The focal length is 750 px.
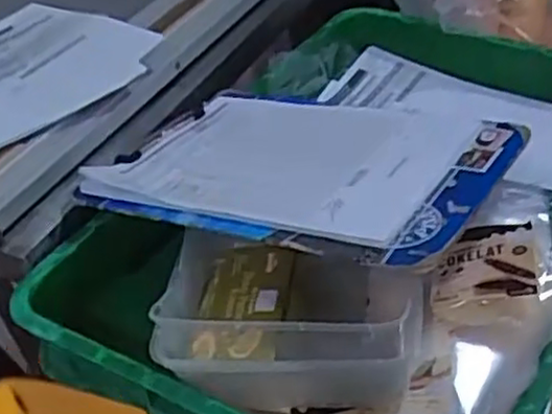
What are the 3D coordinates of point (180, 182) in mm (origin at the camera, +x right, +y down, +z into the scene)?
(-81, -20, 654)

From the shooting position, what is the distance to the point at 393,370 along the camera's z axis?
20.78 inches

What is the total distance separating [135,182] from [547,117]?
46.8 centimetres

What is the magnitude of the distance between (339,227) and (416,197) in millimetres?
73

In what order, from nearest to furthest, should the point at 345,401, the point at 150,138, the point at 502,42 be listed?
the point at 345,401
the point at 150,138
the point at 502,42

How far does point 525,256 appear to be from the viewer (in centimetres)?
60.1

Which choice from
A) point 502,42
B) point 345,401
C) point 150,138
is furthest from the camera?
point 502,42

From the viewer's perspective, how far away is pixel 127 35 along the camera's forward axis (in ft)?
2.707

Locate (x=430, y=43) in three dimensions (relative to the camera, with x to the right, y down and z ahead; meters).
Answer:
(0.187, -0.198, 0.905)

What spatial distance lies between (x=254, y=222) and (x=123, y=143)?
216 mm

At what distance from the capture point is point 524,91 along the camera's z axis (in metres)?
0.864

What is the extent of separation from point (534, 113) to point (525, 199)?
183 millimetres

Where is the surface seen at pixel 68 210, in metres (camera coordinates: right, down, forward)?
(-0.181, 0.004, 0.680)

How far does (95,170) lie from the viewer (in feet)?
2.233

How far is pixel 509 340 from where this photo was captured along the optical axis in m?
0.580

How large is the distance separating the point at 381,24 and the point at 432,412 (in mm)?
545

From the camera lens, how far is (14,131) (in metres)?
0.811

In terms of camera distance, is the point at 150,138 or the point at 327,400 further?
the point at 150,138

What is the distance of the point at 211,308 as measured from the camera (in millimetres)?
609

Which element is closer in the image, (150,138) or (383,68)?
(150,138)

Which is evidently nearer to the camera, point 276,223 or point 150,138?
point 276,223

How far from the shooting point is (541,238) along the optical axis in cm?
62.6

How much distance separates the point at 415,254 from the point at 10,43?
0.595m
